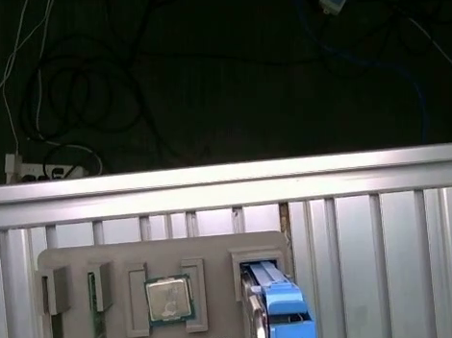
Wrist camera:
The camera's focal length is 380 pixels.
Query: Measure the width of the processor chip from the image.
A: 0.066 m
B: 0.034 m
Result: B
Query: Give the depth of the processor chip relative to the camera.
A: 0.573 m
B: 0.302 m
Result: B
